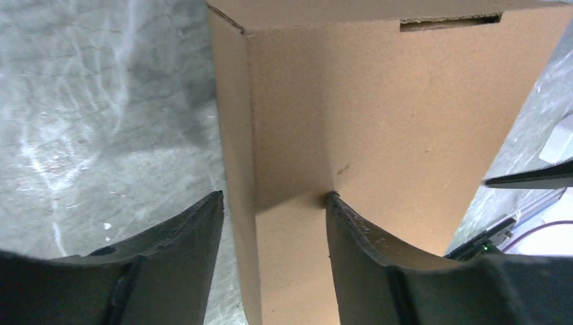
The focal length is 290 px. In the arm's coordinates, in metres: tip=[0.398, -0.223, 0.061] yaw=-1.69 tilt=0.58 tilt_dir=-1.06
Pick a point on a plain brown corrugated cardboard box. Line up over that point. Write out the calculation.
Plain brown corrugated cardboard box: at (371, 101)
Going straight down, the gripper lands at: (273, 198)
Gap right in the picture ≈ 0.036 m
Gap up in the picture ≈ 0.052 m
Picture right, in the arm's axes = (cos(yaw), sin(yaw)) = (cos(-1.69), sin(-1.69)) = (-0.119, -0.993)
Picture up, in the arm's axes = (-sin(yaw), cos(yaw)) = (0.993, -0.119)
Move = gap right × picture right + gap up × picture up = 0.036 × (-0.119, -0.993) + 0.052 × (0.993, -0.119) = (0.047, -0.042) m
Goal = tip + move = (0.398, -0.223) + (0.047, -0.042) = (0.445, -0.265) m
Length of the move = √(0.047² + (-0.042)²) = 0.063 m
Lined up before the move (within 0.02 m)? 0.063 ≥ 0.02, so no
